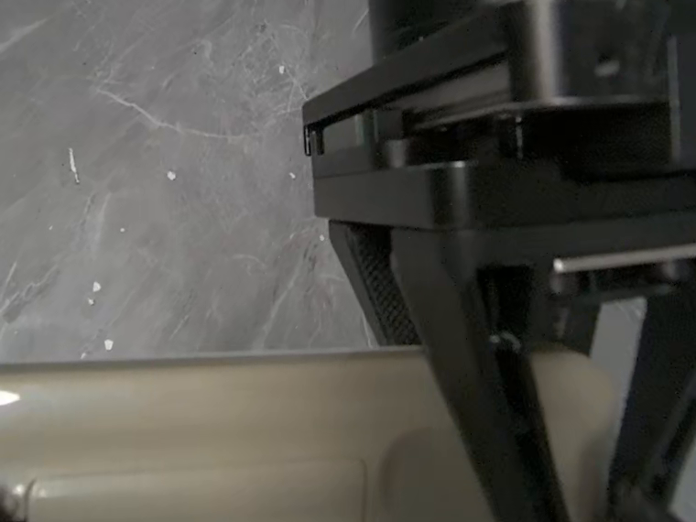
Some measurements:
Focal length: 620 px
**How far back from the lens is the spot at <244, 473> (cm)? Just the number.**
10.6

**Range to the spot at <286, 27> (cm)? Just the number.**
39.8

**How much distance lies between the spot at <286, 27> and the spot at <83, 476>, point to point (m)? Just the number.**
0.348

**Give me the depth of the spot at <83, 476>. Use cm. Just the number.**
10.0

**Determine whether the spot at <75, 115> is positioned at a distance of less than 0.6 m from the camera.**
Yes

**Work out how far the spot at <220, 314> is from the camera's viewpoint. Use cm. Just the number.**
32.9

